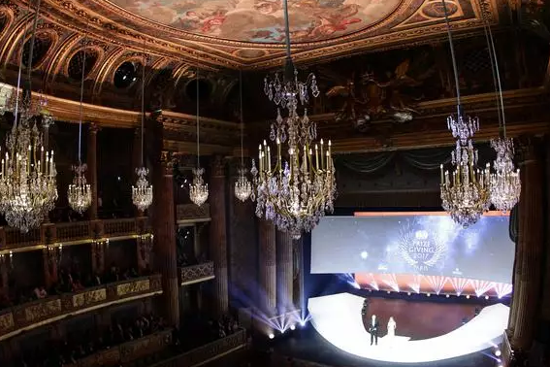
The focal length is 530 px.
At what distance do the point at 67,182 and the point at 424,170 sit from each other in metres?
13.8

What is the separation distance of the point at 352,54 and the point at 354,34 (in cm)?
212

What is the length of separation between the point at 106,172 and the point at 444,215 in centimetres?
1320

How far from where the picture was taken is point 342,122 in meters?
20.0

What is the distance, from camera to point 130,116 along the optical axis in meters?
18.5

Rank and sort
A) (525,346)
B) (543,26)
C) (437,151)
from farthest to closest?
1. (437,151)
2. (525,346)
3. (543,26)

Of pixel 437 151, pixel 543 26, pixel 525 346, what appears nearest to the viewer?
pixel 543 26

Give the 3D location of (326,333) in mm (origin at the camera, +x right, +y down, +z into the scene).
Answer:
(2077, 6158, 22065)

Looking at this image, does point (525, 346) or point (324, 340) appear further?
point (324, 340)

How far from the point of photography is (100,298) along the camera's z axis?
55.4 ft

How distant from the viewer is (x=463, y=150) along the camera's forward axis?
9.42 metres

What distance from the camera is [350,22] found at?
48.9 feet

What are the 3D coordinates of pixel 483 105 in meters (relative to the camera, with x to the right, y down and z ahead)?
(6.58, -2.48, 17.41)

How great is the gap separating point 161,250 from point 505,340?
11910 millimetres

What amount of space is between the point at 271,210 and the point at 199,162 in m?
13.0

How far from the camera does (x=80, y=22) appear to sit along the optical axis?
13630 millimetres

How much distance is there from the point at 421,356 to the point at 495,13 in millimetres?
11883

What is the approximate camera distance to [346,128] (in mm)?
20024

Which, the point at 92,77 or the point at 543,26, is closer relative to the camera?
the point at 543,26

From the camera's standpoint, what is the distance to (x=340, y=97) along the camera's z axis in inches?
761

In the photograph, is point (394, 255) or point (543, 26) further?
point (394, 255)

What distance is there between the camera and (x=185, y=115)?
19.4 m

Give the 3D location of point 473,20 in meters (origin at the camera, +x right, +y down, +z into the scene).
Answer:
(5.17, -4.25, 14.34)
